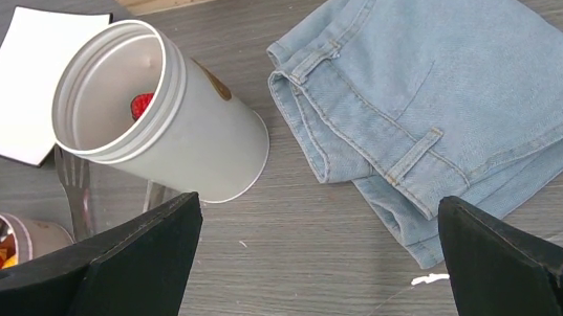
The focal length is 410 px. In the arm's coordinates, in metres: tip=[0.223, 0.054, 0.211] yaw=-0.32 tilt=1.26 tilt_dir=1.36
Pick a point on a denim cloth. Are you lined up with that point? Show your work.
Denim cloth: pixel (424, 89)
Spot straight below the gripper: (405, 264)
Gap right in the picture ≈ 0.031 m
Gap up in the picture ≈ 0.143 m
Picture right, in the arm's axes = (cos(yaw), sin(yaw)) = (cos(-0.32), sin(-0.32)) = (0.949, -0.315)
Picture up, in the arm's axes = (-sin(yaw), cos(yaw)) = (0.315, 0.949)
Move = gap right * picture right + gap up * picture up = 0.031 * (0.949, -0.315) + 0.143 * (0.315, 0.949) = (0.074, 0.126) m
Goal = tip + move = (0.223, 0.054) + (0.074, 0.126) = (0.297, 0.180) m
Distance to move = sqrt(0.074^2 + 0.126^2) = 0.146 m
Lined up (within 0.02 m)? 0.146 >= 0.02, so no
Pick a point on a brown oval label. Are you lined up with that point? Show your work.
Brown oval label: pixel (220, 87)
Spot straight below the gripper: (405, 264)
Gap right in the picture ≈ -0.127 m
Gap up in the picture ≈ 0.138 m
Picture right, in the arm's axes = (cos(yaw), sin(yaw)) = (cos(-0.32), sin(-0.32)) = (0.949, -0.315)
Picture up, in the arm's axes = (-sin(yaw), cos(yaw)) = (0.315, 0.949)
Move = gap right * picture right + gap up * picture up = -0.127 * (0.949, -0.315) + 0.138 * (0.315, 0.949) = (-0.077, 0.171) m
Goal = tip + move = (0.223, 0.054) + (-0.077, 0.171) = (0.146, 0.225) m
Distance to move = sqrt((-0.077)^2 + 0.171^2) = 0.188 m
Lined up (within 0.02 m)? 0.188 >= 0.02, so no
